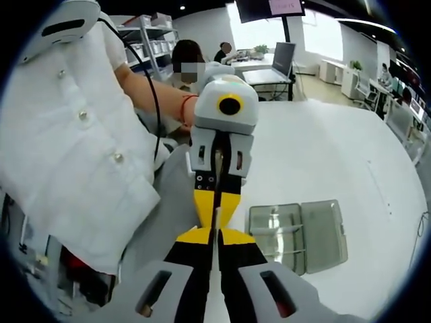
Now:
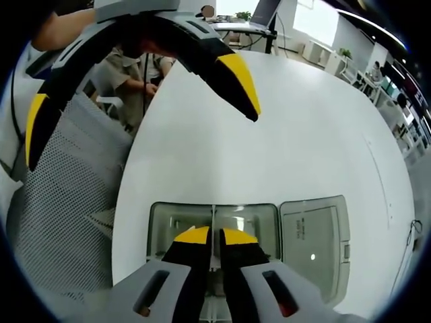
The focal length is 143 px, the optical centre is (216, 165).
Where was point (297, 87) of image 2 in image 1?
[314, 133]
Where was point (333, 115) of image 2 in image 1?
[339, 149]
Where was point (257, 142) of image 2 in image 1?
[290, 178]
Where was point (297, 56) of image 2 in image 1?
[315, 79]
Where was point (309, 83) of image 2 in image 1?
[323, 125]
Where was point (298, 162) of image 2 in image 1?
[313, 186]
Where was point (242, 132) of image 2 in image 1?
[282, 173]
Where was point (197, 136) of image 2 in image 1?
[259, 177]
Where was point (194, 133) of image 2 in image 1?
[257, 175]
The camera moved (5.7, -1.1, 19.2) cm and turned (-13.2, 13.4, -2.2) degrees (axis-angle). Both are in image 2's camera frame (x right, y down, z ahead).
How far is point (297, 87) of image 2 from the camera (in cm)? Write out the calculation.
In image 1: (314, 133)
Lens distortion: too large to triangulate
Depth by eye ~ 30.9 cm
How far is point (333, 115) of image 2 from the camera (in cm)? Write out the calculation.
In image 1: (339, 149)
Lens distortion: too large to triangulate
Depth by eye ~ 26.2 cm
